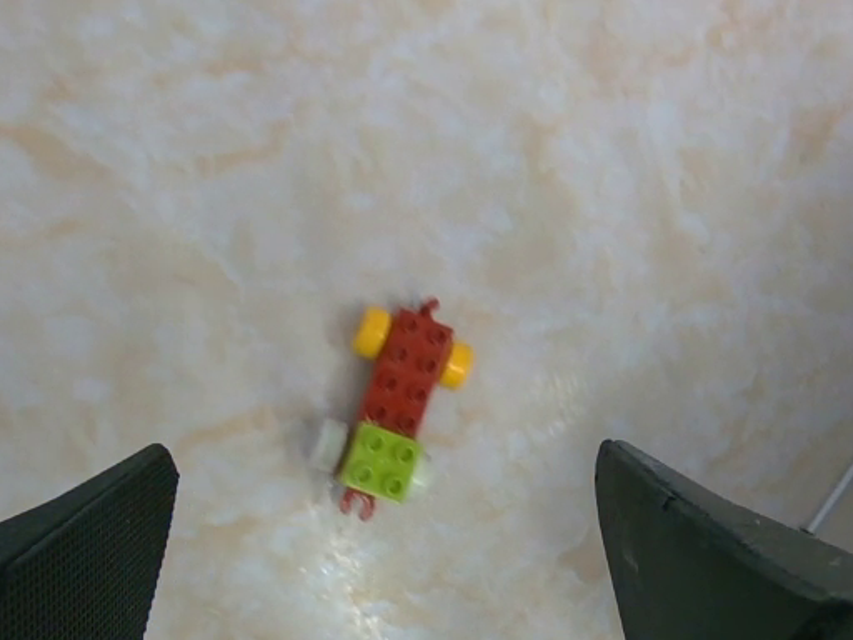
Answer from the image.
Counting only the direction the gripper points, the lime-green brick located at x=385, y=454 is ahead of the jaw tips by 11.1 centimeters.
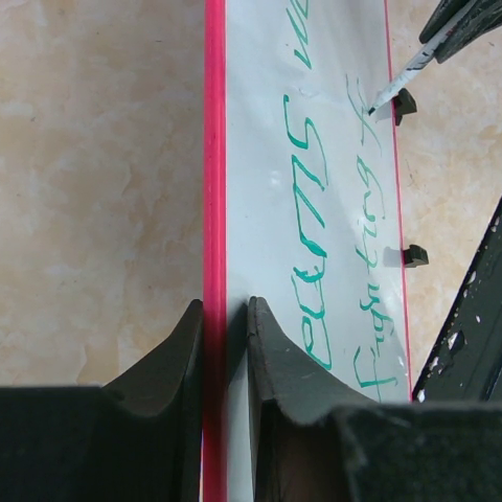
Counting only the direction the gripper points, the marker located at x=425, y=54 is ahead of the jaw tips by 20.4 centimeters.
